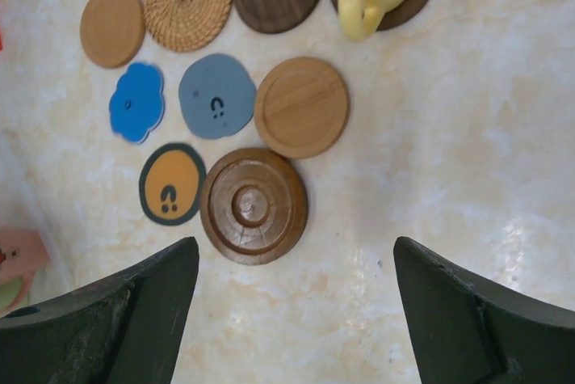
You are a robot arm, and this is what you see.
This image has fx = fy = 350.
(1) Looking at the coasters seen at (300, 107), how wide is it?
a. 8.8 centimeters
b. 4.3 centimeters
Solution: a
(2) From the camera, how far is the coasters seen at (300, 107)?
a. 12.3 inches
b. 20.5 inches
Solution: a
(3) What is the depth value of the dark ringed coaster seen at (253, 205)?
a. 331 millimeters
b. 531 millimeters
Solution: a
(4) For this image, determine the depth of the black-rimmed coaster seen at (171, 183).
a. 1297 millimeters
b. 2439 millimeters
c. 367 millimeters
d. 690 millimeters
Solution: c
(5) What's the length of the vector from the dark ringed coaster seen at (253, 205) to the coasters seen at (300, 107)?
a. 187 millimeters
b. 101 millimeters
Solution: b
